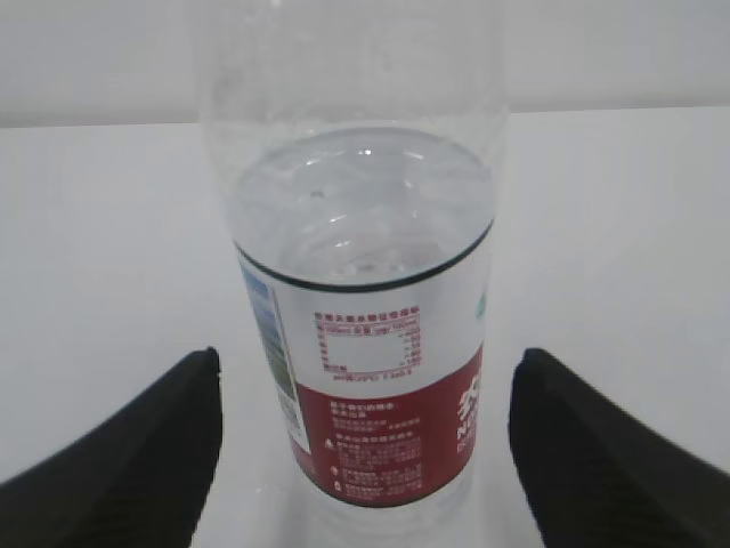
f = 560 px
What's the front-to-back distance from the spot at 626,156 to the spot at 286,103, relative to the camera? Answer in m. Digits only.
0.068

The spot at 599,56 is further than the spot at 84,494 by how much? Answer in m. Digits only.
0.323

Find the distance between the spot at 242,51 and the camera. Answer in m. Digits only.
0.403

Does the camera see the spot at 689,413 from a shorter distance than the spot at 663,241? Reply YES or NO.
YES.

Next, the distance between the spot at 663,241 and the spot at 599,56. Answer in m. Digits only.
0.161

